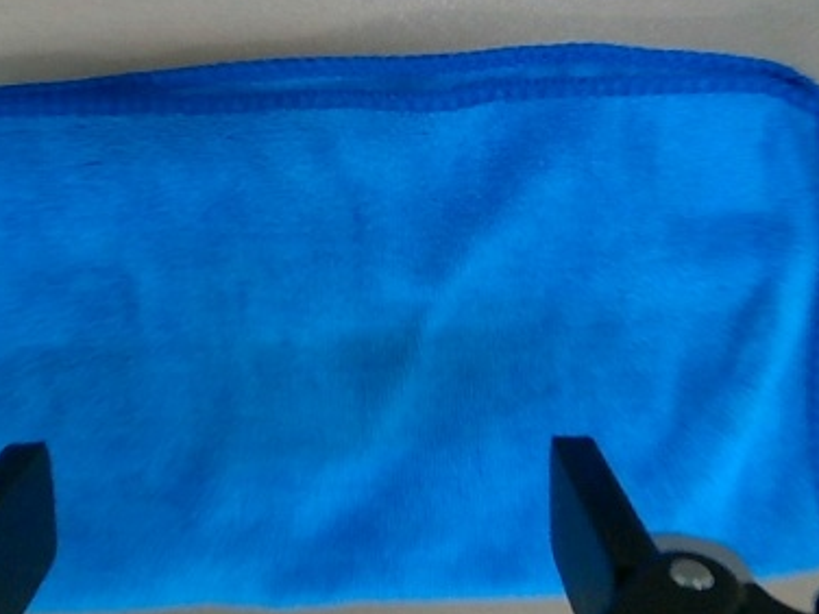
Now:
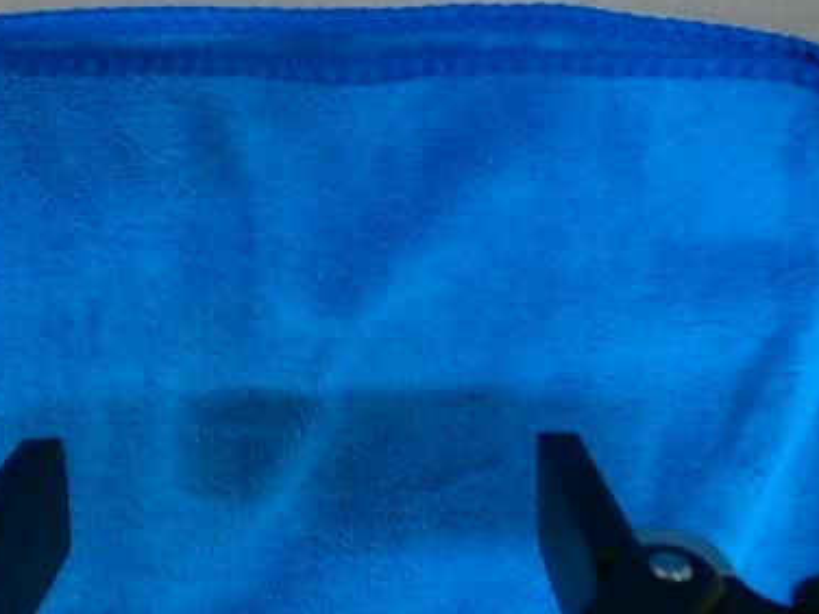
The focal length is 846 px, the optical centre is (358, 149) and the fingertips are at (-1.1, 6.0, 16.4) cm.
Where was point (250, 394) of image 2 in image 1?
[364, 347]
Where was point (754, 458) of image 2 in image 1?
[749, 377]
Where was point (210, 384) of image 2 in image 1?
[333, 341]
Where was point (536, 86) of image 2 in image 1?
[573, 105]
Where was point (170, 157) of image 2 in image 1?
[299, 171]
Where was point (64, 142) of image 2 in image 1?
[218, 164]
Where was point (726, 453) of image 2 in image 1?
[727, 375]
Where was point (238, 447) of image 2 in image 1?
[357, 388]
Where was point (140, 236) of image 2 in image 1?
[277, 231]
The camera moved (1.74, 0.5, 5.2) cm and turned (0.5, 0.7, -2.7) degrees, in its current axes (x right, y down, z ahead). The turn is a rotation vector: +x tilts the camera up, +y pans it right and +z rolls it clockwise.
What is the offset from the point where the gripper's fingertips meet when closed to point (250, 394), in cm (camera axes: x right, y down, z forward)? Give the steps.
In image 1: (364, 347)
Lens distortion: small
Corrected for the turn = (364, 347) rotated by (-0.5, -0.7, 2.7) degrees = (344, 355)
Parallax in x = 344 − 250 = 94 px
Pixels from centre = 344 − 358 = -14 px
Depth = (focal length × move right − pixels from centre × move ahead) / parallax = (846 × 1.74 − (-14) × 5.2) / 94 = (1472.04 − (-72.8)) / 94 = 1544.84 / 94 = 16.4 cm
Right of the camera = (x − centre x) × depth / focal length = (250 − 358) × 16.4 / 846 = -2.1 cm
Down from the camera = (y − centre y) × depth / focal length = (394 − 149) × 16.4 / 846 = 4.7 cm
From the fingertips = (right, down, depth) − fingertips = (-2.1, 4.7, 16.4) − (-1.1, 6.0, 16.4) = (-1.0, -1.3, 0.0) cm
Between the fingers? maybe
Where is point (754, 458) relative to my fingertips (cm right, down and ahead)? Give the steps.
In image 1: (749, 377)
Lens distortion: small
Corrected for the turn = (749, 377) rotated by (-0.5, -0.7, 2.7) degrees = (726, 402)
Parallax in y = 402 − 458 = -56 px
Pixels from centre = 402 − 149 = 253 px
Depth = (focal length × move down − pixels from centre × move ahead) / parallax = (846 × 0.5 − 253 × 5.2) / (-56) = (423 − 1315.6) / (-56) = -892.6 / (-56) = 15.9 cm
Right of the camera = (x − centre x) × depth / focal length = (754 − 358) × 15.9 / 846 = 7.4 cm
Down from the camera = (y − centre y) × depth / focal length = (458 − 149) × 15.9 / 846 = 5.8 cm
From the fingertips = (right, down, depth) − fingertips = (7.4, 5.8, 15.9) − (-1.1, 6.0, 16.4) = (8.5, -0.2, -0.5) cm
Between the fingers? no
